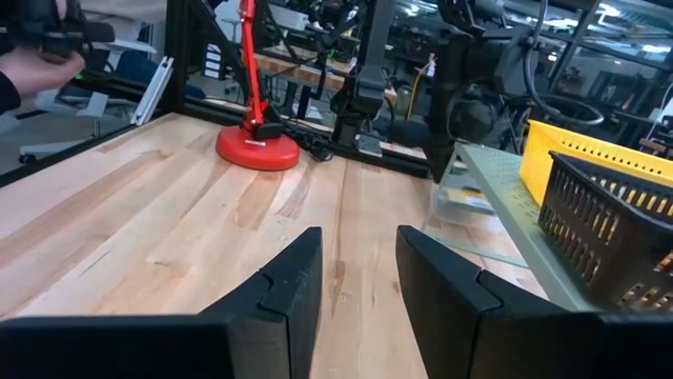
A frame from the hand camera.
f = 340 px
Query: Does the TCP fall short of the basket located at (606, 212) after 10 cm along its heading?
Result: no
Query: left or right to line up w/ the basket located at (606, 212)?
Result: right
